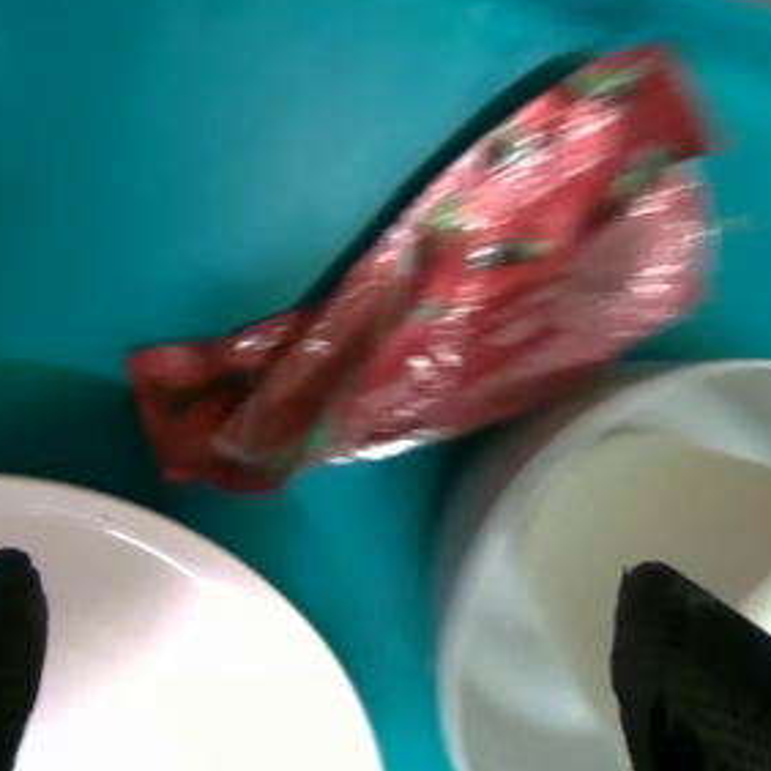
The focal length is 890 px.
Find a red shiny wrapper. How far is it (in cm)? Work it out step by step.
Position in the image: (534, 266)
Endpoints: (181, 479), (705, 146)
Size in the image = √((705 - 181)² + (479 - 146)²) = 621 px
True size ≈ 13.1 cm
Depth = focal length × true size / size in the image = 890 × 13.1 / 621 = 18.8 cm
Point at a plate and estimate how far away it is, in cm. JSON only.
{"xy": [195, 682], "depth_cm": 20.5}
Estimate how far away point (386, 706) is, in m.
0.222
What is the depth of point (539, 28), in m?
0.204
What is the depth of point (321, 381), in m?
0.184
